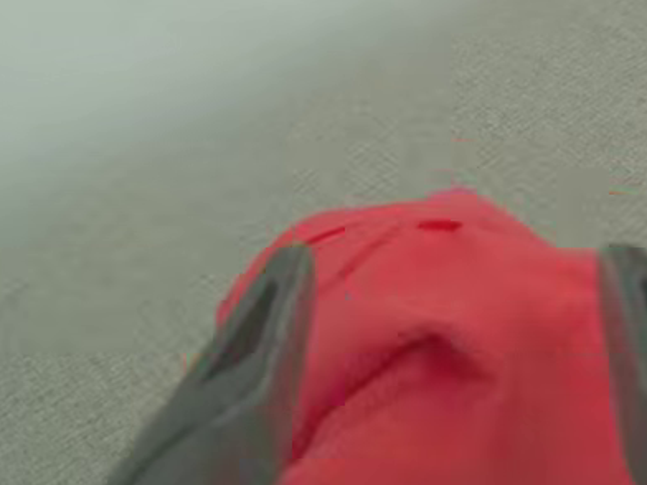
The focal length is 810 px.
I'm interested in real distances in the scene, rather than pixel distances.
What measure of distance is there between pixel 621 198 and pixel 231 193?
0.172m

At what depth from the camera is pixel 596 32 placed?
429 mm

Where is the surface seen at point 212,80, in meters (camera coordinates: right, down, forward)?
(-0.073, -0.108, 0.541)

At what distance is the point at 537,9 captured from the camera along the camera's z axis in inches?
17.57

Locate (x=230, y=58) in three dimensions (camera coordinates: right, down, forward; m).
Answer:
(-0.061, -0.122, 0.537)

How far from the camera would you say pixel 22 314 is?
0.328m

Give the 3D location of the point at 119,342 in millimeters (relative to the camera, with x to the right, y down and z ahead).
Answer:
(-73, 36, 311)

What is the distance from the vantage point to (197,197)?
366 millimetres

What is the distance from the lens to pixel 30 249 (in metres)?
0.355

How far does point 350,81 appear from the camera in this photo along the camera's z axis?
419mm

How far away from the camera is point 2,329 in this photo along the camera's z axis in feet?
1.059

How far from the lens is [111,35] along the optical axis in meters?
0.481

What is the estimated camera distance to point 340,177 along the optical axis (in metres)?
0.363
